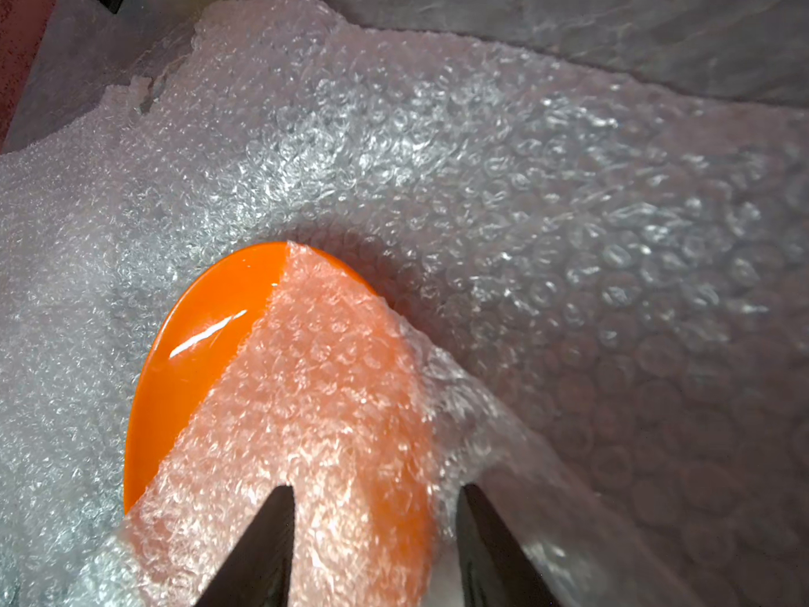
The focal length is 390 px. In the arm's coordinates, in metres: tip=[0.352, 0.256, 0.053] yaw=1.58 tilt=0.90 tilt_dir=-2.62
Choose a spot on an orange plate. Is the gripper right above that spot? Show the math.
Orange plate: at (219, 309)
Where the gripper would land: (412, 495)
Gap right in the image ≈ -0.091 m
Gap up in the image ≈ 0.062 m
Image right, in the arm's axes = (cos(yaw), sin(yaw)) = (cos(1.58), sin(1.58)) = (-0.009, 1.000)
Image up, in the arm's axes = (-sin(yaw), cos(yaw)) = (-1.000, -0.009)
Move = gap right × image right + gap up × image up = -0.091 × (-0.009, 1.000) + 0.062 × (-1.000, -0.009) = (-0.061, -0.092) m
New position = tip + move = (0.352, 0.256) + (-0.061, -0.092) = (0.291, 0.164) m
Distance to move = √((-0.061)² + (-0.092)²) = 0.110 m
Lined up (within 0.02 m)? 0.110 ≥ 0.02, so no
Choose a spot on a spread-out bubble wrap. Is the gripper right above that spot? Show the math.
Spread-out bubble wrap: at (652, 263)
Where the gripper would land: (412, 495)
Gap right in the image ≈ 0.069 m
Gap up in the image ≈ 0.059 m
Image right, in the arm's axes = (cos(yaw), sin(yaw)) = (cos(1.58), sin(1.58)) = (-0.009, 1.000)
Image up, in the arm's axes = (-sin(yaw), cos(yaw)) = (-1.000, -0.009)
Move = gap right × image right + gap up × image up = 0.069 × (-0.009, 1.000) + 0.059 × (-1.000, -0.009) = (-0.060, 0.068) m
New position = tip + move = (0.352, 0.256) + (-0.060, 0.068) = (0.292, 0.324) m
Distance to move = √((-0.060)² + 0.068²) = 0.091 m
Lined up (within 0.02 m)? 0.091 ≥ 0.02, so no
